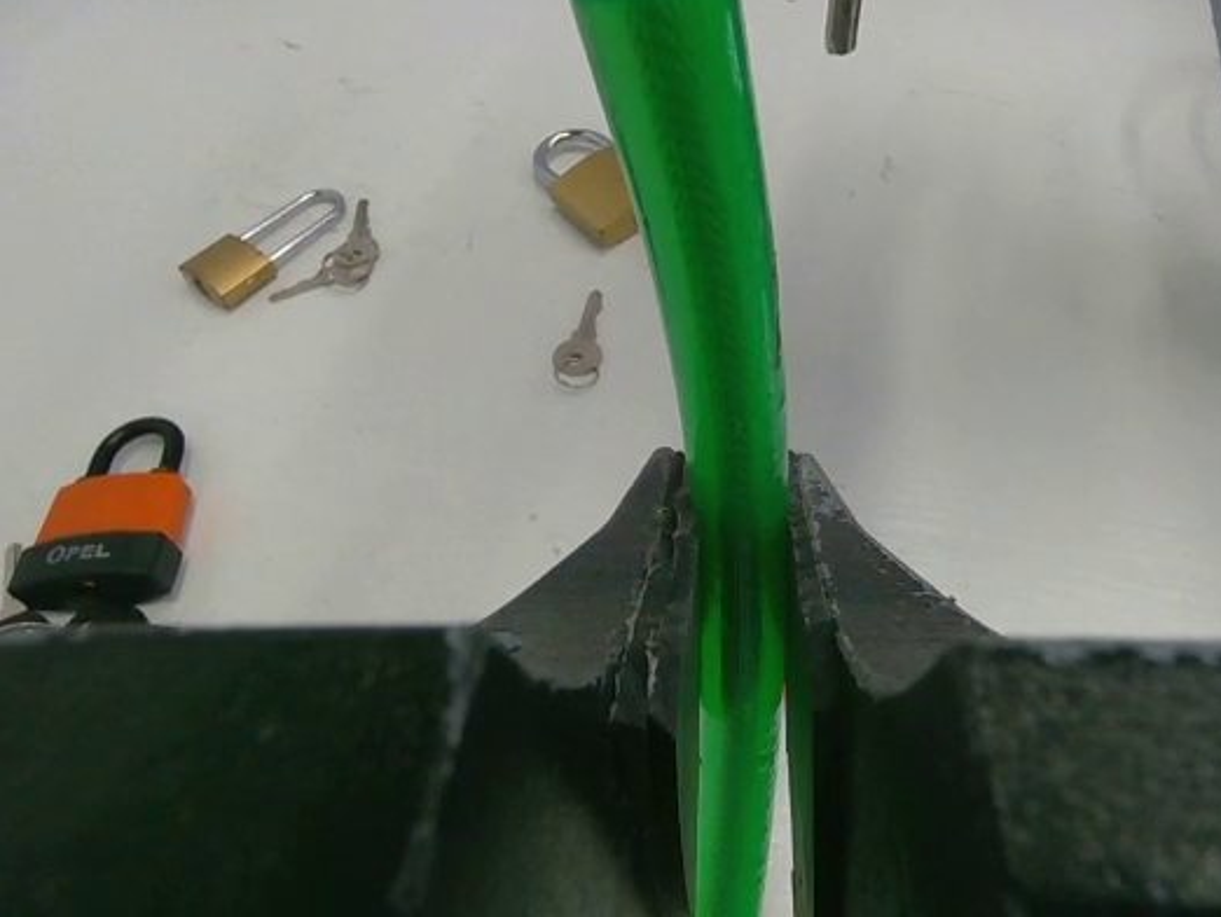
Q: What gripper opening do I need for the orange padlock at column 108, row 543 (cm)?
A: roughly 4.9cm
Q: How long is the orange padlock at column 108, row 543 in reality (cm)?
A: roughly 7.0cm
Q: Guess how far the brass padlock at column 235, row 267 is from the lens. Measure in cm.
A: roughly 38.7cm
